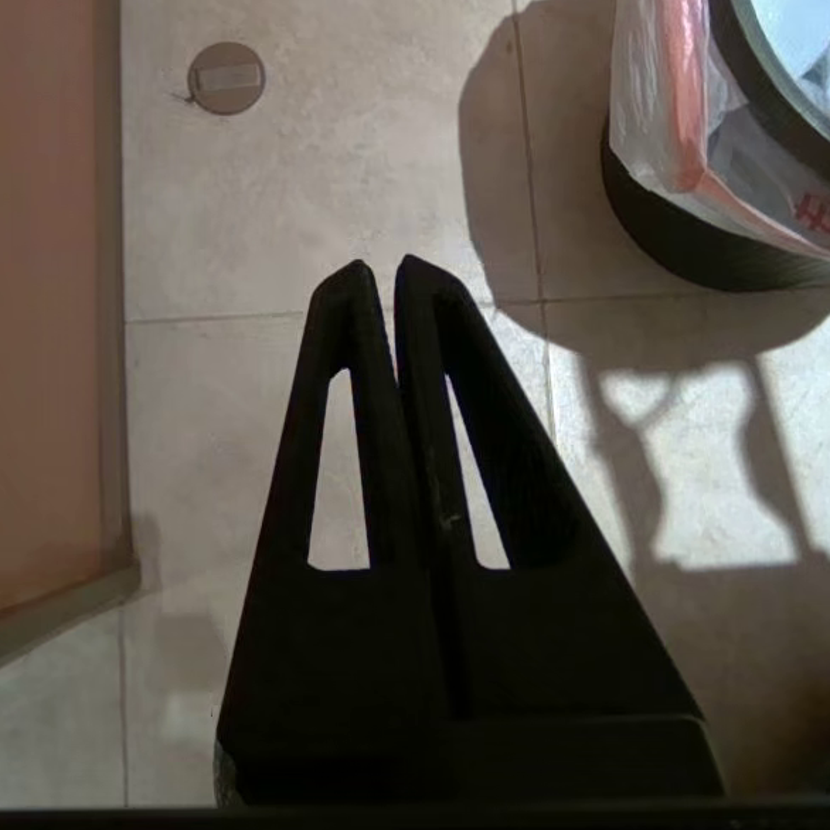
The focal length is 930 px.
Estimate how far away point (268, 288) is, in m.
0.669
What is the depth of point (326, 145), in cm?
68.1
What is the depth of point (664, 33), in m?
0.404
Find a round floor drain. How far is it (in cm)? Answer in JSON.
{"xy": [224, 70], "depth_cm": 69.6}
